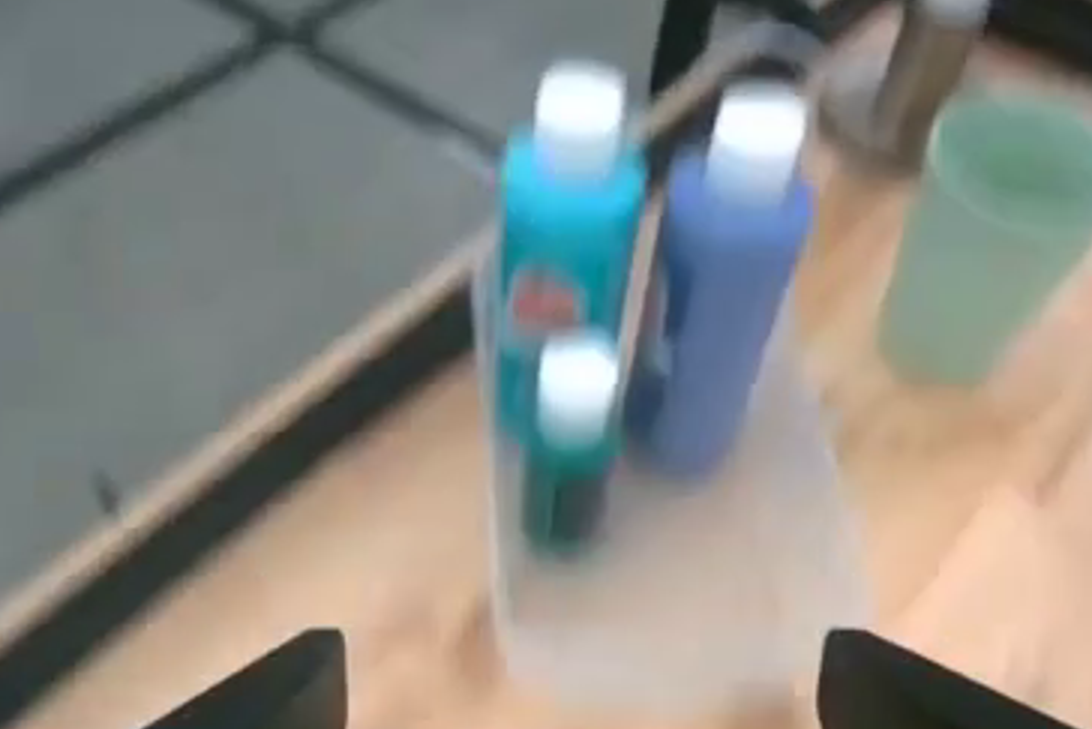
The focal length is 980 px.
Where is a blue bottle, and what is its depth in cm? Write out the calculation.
Location: (571, 166)
Edges: (499, 248), (630, 255)
Apparent size = sqrt((630 - 499)^2 + (255 - 248)^2) = 131 px
Physical size: about 4.6 cm
Depth = focal length * physical size / apparent size = 980 * 4.6 / 131 = 34.4 cm
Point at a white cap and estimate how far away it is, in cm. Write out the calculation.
Location: (583, 85)
Edges: (535, 118), (625, 118)
Apparent size = 625 - 535 = 90 px
Physical size: about 2.8 cm
Depth = focal length * physical size / apparent size = 980 * 2.8 / 90 = 30.5 cm
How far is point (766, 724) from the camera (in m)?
0.366
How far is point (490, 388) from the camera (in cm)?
42.4
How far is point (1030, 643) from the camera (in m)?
0.386
